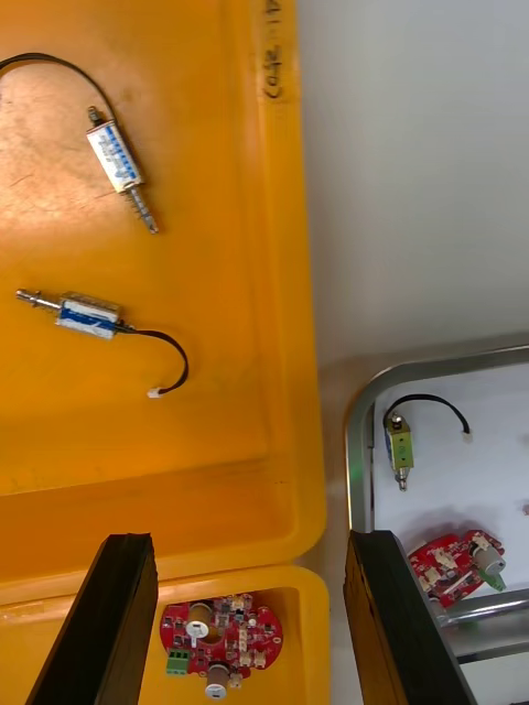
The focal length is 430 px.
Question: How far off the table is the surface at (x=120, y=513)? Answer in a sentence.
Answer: It's 2.9 centimetres up.

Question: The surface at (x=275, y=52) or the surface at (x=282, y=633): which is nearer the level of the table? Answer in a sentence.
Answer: It's the surface at (x=282, y=633).

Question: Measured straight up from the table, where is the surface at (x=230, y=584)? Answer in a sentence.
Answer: Its height is 6.6 centimetres.

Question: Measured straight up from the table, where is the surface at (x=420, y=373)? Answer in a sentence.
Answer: Its height is 2.9 centimetres.

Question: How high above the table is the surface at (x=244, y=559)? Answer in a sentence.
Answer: Its height is 6.6 centimetres.

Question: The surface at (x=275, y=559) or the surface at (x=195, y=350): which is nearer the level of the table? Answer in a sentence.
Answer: The surface at (x=195, y=350) is lower.

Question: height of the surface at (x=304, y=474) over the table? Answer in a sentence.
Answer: Its height is 6.7 centimetres.

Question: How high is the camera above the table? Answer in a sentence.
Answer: It's 24.1 centimetres up.

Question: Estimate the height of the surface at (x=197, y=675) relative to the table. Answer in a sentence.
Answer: It's 0.0 centimetres up.

